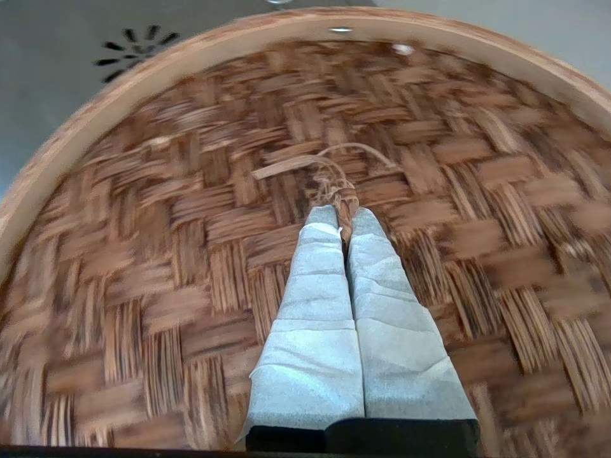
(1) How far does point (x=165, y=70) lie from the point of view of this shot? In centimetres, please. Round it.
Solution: 19 centimetres.
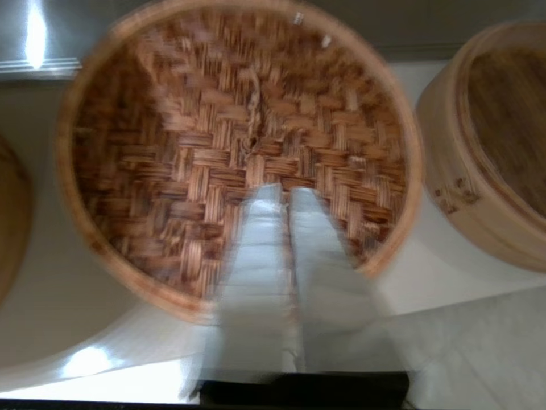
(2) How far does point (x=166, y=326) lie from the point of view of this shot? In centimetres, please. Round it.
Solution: 32 centimetres.
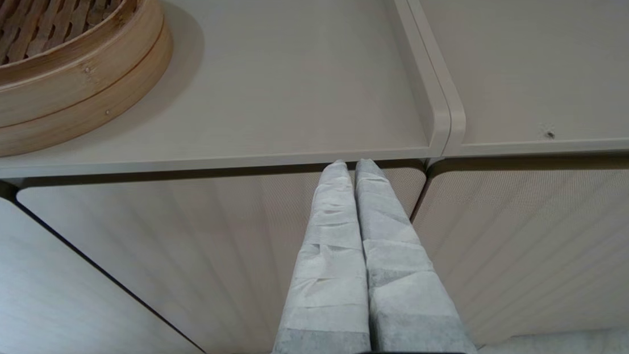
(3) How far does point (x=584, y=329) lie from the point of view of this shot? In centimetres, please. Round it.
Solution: 72 centimetres.
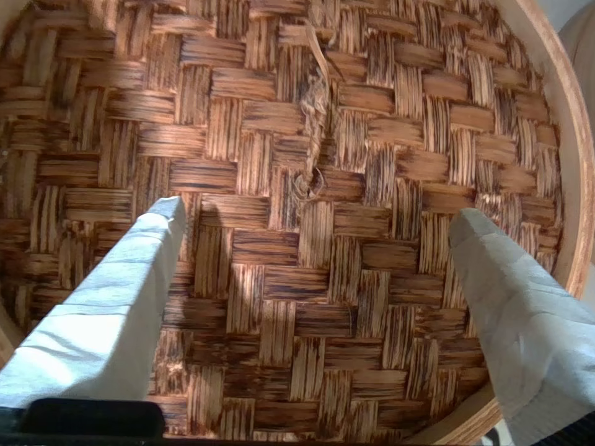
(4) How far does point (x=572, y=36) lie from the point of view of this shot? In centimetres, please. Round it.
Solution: 29 centimetres.
